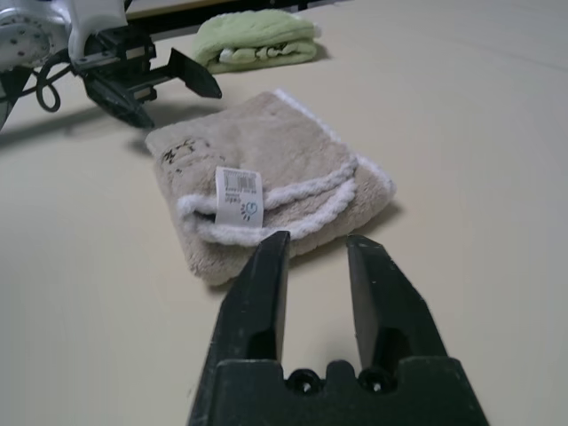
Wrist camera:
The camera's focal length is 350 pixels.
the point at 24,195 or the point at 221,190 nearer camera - the point at 221,190
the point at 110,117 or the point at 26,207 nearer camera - the point at 26,207
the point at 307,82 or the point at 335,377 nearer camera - the point at 335,377
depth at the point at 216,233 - 168 millimeters
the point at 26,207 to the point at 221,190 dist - 188 millimeters
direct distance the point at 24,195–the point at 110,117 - 130 millimeters
